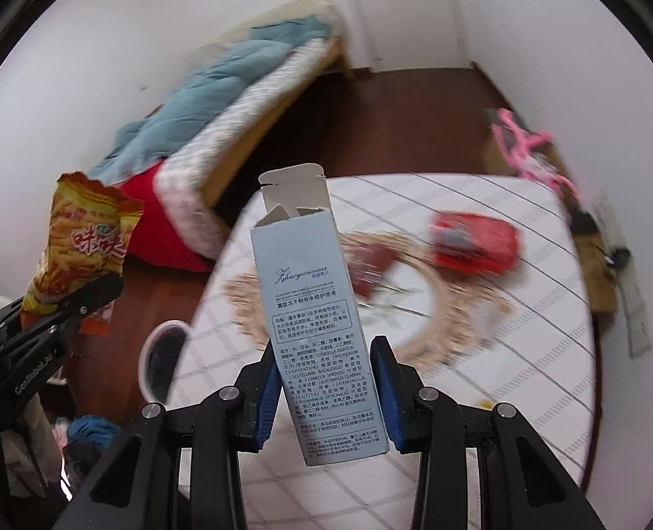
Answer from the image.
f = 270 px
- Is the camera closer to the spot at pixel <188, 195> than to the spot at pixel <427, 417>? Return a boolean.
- False
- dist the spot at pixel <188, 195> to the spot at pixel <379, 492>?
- 80.7 cm
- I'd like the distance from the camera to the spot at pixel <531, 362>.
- 21.3 cm
